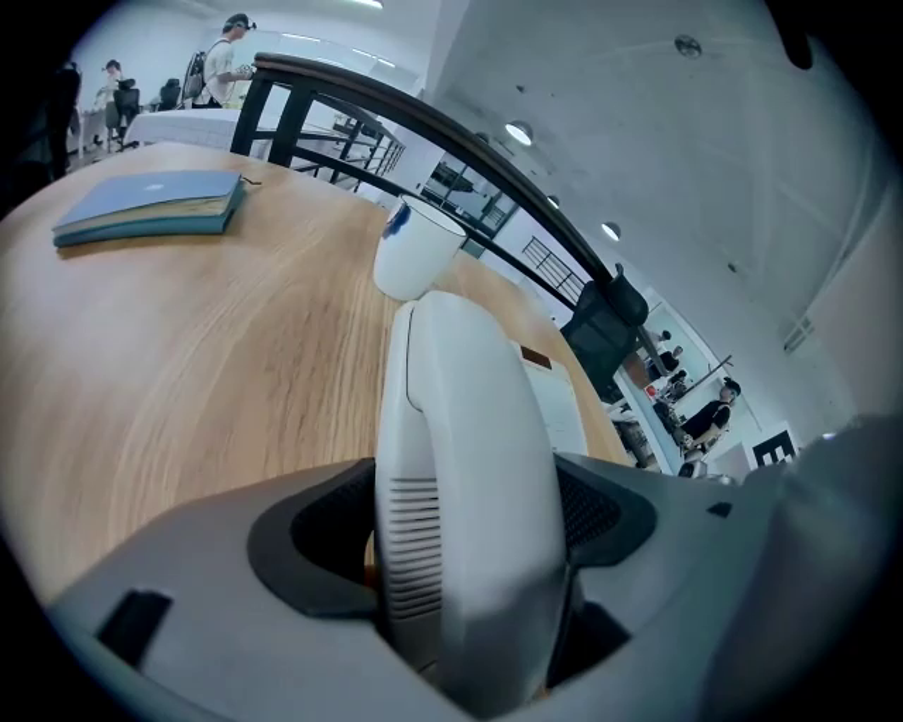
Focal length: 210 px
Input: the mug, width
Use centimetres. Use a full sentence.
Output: Width-wise, the mug comes in at 6.8 centimetres.
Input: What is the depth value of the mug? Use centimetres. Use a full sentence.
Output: The z-distance from the camera to the mug is 17.2 centimetres.
